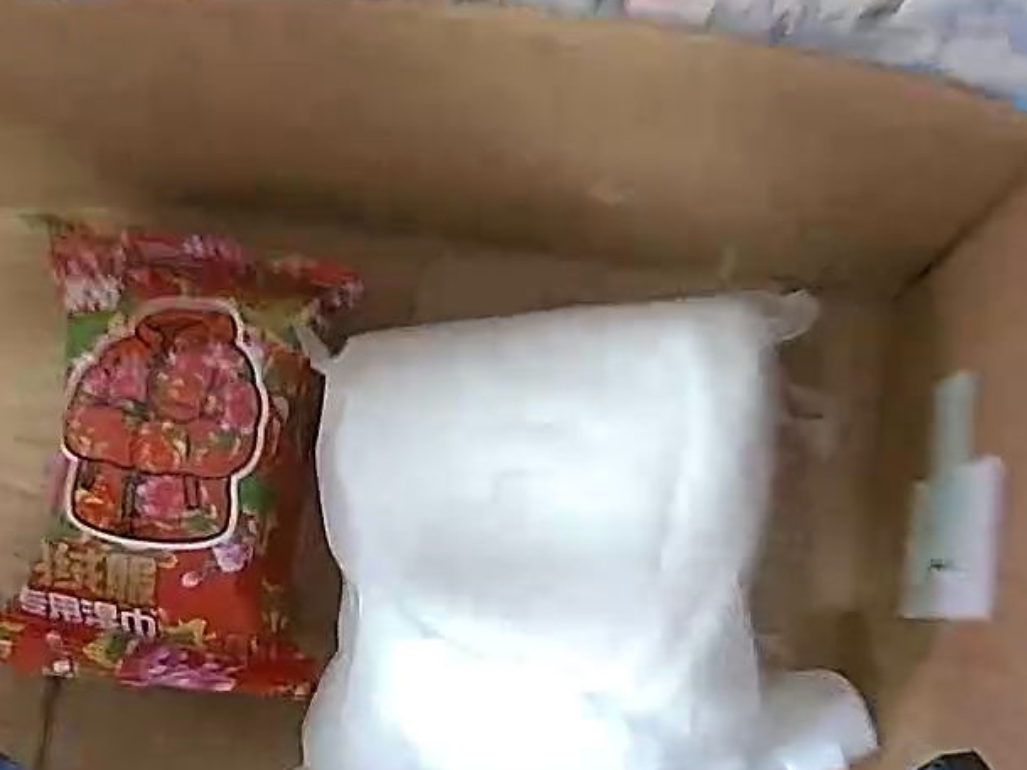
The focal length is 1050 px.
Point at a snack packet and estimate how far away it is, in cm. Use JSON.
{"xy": [179, 465], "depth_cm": 22.8}
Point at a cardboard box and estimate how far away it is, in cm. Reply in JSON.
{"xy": [306, 78], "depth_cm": 18.8}
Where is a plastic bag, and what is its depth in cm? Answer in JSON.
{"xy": [559, 566], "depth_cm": 19.5}
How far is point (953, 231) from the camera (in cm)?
19.9
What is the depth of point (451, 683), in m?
0.20
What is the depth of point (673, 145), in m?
0.19
